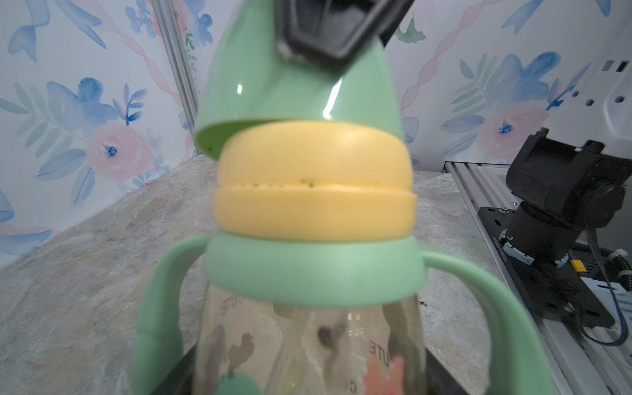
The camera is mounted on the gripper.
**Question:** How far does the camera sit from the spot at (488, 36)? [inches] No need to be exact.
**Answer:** 17 inches.

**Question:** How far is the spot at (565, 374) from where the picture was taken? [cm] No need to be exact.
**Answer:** 21 centimeters.

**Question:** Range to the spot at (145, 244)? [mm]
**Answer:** 370 millimeters.

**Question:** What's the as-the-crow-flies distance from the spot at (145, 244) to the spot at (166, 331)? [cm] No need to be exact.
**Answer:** 38 centimeters.

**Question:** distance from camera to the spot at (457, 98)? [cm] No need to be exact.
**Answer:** 50 centimeters.

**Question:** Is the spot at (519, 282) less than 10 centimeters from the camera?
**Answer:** No.

